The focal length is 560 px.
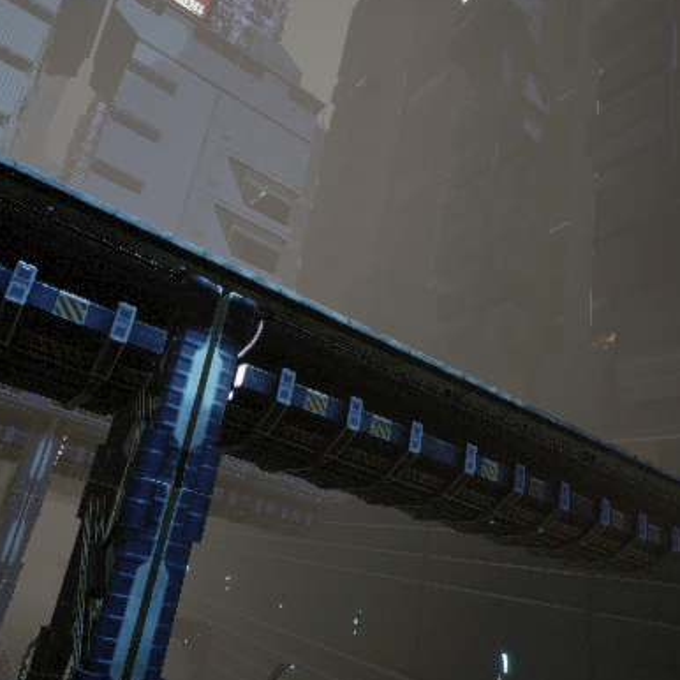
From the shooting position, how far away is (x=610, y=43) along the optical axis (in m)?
41.4

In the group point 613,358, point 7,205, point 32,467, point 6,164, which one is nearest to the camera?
point 6,164

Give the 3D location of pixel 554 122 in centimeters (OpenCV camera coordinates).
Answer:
(1568, -1629, 4745)

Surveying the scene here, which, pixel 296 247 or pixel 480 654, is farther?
pixel 296 247

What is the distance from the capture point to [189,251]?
7.43 meters

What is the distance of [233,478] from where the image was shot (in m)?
23.4

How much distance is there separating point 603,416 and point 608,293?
23.0 ft

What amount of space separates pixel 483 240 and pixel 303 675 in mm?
31098

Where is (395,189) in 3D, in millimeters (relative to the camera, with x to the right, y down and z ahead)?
(5321, -15872, 63563)

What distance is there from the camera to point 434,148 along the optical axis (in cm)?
5922

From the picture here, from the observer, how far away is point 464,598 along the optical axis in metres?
18.3

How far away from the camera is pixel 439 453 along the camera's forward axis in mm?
10268

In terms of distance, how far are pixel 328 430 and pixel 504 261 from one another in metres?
35.1

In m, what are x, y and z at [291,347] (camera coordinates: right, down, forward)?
(-0.80, 0.15, 8.63)

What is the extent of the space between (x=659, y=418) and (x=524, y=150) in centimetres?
2250

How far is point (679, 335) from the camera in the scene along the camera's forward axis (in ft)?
107

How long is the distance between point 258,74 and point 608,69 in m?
38.3

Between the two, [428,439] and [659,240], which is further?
[659,240]

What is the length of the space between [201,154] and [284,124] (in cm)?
1196

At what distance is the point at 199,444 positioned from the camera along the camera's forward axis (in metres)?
7.52

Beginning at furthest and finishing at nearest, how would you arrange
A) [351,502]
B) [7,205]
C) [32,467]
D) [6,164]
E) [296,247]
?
1. [296,247]
2. [351,502]
3. [32,467]
4. [7,205]
5. [6,164]

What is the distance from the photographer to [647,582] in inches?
577
